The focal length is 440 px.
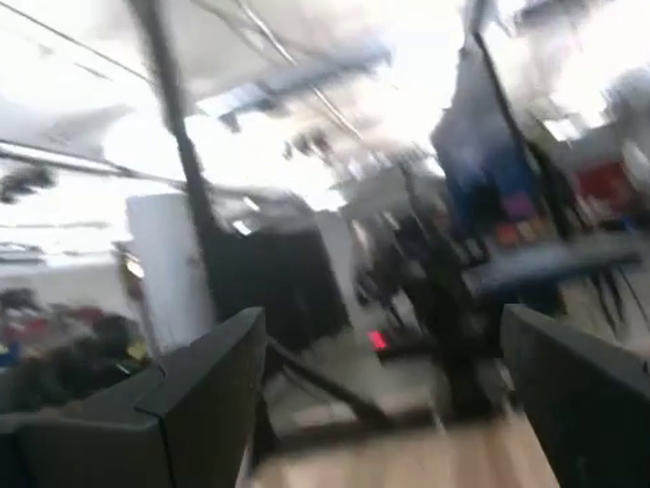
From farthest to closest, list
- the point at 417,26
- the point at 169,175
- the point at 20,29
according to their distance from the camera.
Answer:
the point at 169,175 > the point at 417,26 > the point at 20,29

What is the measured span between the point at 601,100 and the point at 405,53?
2.088 m

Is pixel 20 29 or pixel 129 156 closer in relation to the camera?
pixel 20 29

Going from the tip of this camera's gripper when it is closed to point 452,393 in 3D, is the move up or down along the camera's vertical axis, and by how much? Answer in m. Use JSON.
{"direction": "down", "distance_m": 0.221}

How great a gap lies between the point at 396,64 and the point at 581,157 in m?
2.139

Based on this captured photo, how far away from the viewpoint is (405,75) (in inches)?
139.07

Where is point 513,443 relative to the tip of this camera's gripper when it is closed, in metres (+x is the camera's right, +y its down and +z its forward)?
(0.236, 0.246, 0.459)

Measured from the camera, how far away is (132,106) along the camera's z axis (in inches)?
134.12

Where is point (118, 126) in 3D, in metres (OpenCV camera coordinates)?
(-1.658, -0.941, 3.598)

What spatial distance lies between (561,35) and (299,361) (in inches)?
148.47

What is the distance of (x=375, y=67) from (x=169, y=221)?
2.254m

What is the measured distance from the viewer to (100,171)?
12.544 feet

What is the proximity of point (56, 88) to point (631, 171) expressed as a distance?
4.834m

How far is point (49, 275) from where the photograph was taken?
4.110m

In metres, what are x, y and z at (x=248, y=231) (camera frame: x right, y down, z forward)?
(-0.702, -0.117, 4.104)

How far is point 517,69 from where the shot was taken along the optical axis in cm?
362.1

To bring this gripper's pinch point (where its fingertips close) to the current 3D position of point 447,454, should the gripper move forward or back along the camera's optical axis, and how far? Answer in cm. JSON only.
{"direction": "forward", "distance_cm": 48.7}

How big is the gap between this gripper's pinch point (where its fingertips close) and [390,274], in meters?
0.468

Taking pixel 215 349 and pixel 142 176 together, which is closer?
pixel 215 349

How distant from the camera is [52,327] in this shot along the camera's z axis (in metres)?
4.001

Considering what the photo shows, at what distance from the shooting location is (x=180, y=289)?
4.030 meters

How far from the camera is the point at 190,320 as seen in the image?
4.026 meters

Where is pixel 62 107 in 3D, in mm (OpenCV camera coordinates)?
(-1857, -965, 3183)

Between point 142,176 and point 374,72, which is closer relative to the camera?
point 374,72

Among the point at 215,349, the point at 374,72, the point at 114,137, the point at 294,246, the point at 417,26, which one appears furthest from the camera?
the point at 294,246

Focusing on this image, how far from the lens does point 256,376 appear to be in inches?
3.90

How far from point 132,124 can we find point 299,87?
1.389m
